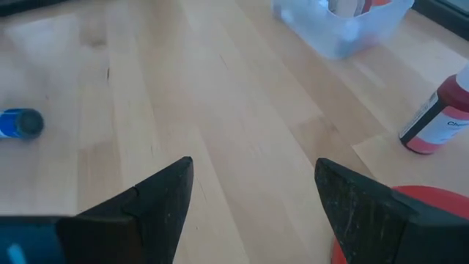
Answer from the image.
**Which way does the white cap at <463, 75> have to go in the picture to reach the bottle at <440, 119>? Up or down?**
down

**Should the gripper move right or left so that it ends up farther from the white cap at <463, 75>?**
left

**On which side of the gripper does the bottle at <440, 119> appear in the picture, right or left?**
right

